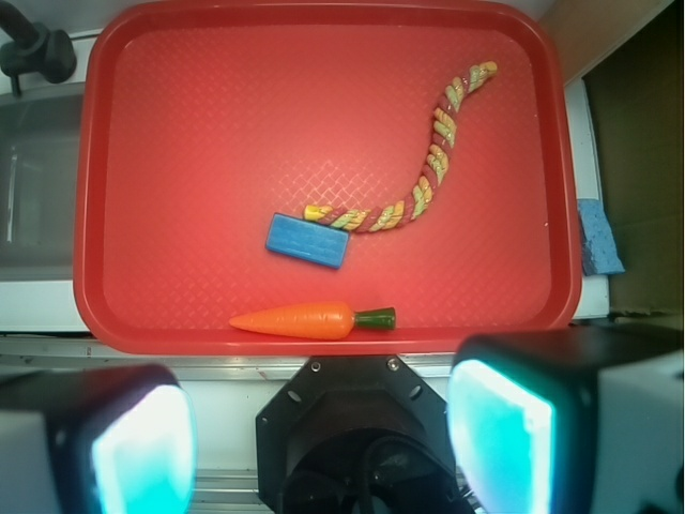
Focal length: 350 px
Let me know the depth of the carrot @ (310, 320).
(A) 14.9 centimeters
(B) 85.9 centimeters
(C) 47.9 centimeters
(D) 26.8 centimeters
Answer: D
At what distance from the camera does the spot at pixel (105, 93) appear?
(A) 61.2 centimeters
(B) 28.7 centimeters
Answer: B
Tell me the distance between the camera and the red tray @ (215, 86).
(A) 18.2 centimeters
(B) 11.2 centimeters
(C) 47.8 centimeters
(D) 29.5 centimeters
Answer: D
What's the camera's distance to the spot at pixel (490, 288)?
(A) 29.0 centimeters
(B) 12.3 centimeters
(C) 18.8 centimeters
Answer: A
